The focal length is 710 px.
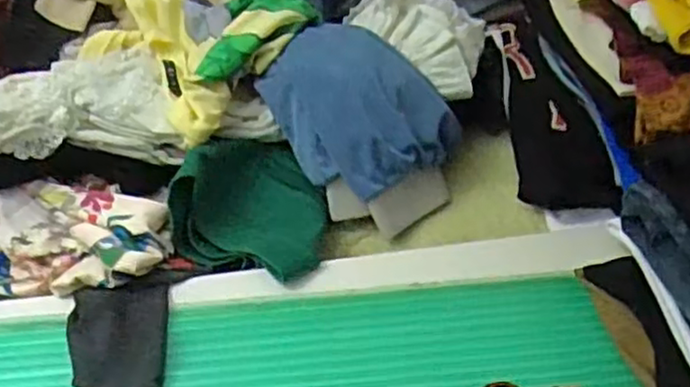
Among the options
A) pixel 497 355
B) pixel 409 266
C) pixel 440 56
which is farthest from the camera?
pixel 440 56

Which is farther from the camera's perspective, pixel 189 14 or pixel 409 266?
pixel 189 14

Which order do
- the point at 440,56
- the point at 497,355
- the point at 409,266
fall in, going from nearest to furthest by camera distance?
the point at 497,355, the point at 409,266, the point at 440,56

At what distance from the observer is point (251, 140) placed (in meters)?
0.72

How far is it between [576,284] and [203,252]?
325 mm

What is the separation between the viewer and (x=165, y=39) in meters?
0.76

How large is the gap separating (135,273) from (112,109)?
0.19 meters

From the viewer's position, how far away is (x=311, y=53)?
687mm

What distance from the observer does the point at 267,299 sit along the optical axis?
611mm

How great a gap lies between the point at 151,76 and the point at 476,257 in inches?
14.89

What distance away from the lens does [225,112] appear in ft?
2.29

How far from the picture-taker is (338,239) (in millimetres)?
690

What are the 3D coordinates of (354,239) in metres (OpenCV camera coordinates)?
(0.009, 0.045, 0.689)

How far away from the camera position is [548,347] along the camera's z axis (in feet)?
1.84

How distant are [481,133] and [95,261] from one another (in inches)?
16.36

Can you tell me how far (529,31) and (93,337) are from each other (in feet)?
1.79

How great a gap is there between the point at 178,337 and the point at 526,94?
436mm

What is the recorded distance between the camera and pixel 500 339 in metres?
0.58

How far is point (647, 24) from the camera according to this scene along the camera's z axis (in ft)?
1.79

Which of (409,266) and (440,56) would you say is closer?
(409,266)

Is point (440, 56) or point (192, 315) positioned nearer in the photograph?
point (192, 315)

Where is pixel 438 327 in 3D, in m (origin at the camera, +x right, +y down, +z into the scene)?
(0.078, 0.112, 0.594)

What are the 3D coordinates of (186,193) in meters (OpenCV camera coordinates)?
(-0.142, 0.000, 0.635)
